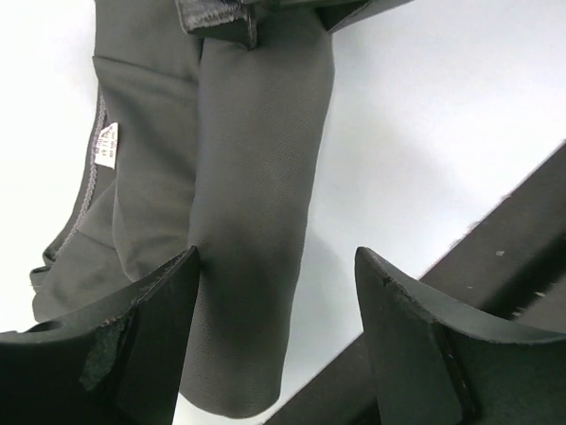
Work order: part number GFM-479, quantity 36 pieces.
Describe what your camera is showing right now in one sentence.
A dark grey piece of fabric, partly folded and with a small white tag, lies on a white surface, with black gripper fingers at the bottom and another dark device at the top.
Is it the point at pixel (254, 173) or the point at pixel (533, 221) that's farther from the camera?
The point at pixel (533, 221)
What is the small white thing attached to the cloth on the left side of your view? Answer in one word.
Label
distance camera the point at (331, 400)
19.6 cm
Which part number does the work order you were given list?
The work order lists part number GFM-479.
